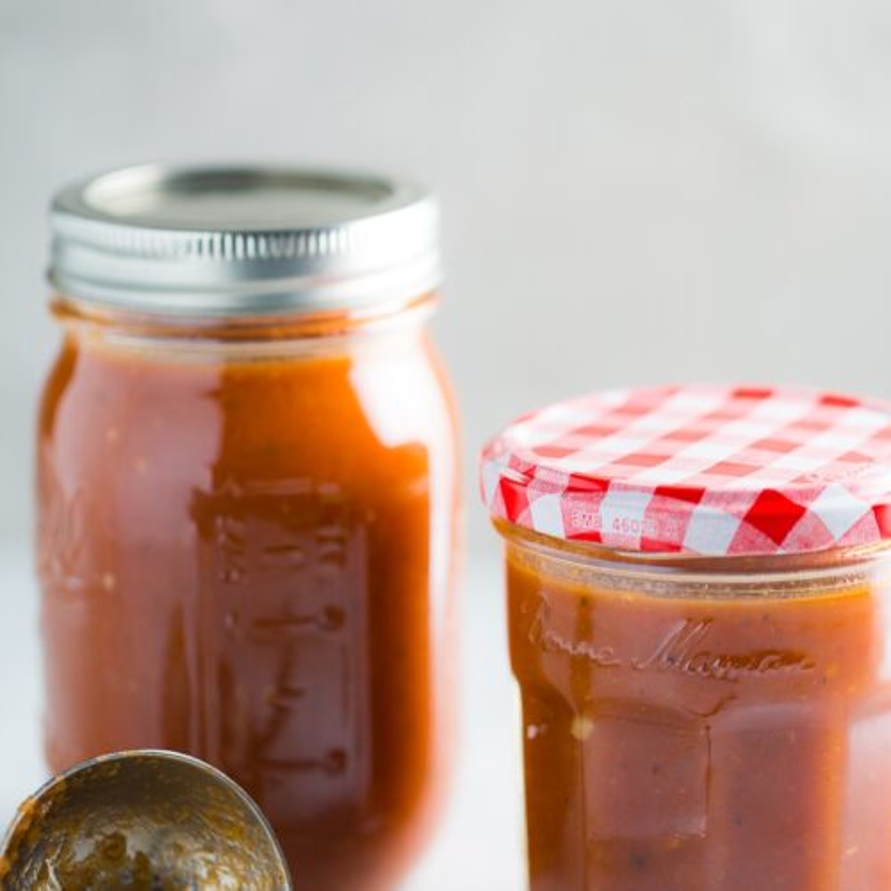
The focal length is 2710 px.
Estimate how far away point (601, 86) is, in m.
0.669
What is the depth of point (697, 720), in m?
0.466
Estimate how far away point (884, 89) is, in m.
0.662
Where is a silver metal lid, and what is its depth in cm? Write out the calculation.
Pixel: (243, 239)
Edge pixels: (54, 239), (435, 243)
Size in the image = sqrt((435 - 54)**2 + (243 - 239)**2) = 381 px
Actual size ~ 7.3 cm
Depth = focal length * actual size / size in the image = 2710 * 7.3 / 381 = 51.9 cm
